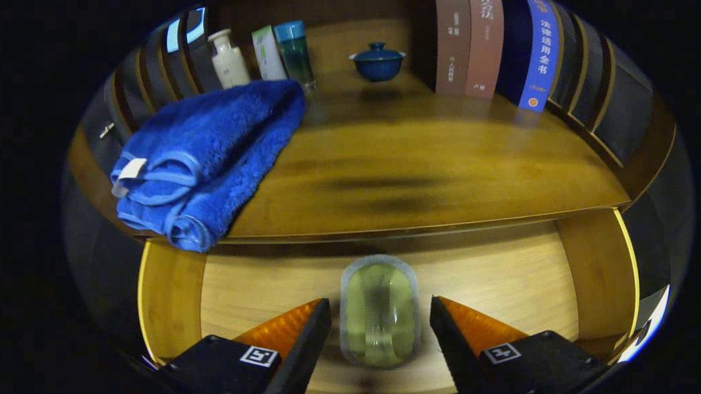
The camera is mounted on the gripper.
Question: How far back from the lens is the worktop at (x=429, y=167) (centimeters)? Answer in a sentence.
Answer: I'd estimate 13.8 centimeters.

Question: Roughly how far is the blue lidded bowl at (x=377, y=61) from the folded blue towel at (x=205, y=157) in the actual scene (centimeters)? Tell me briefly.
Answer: approx 21.9 centimeters

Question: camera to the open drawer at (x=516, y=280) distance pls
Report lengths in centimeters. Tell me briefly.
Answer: About 16.1 centimeters from the camera.

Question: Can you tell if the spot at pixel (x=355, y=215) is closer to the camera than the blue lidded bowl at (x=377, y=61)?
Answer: Yes

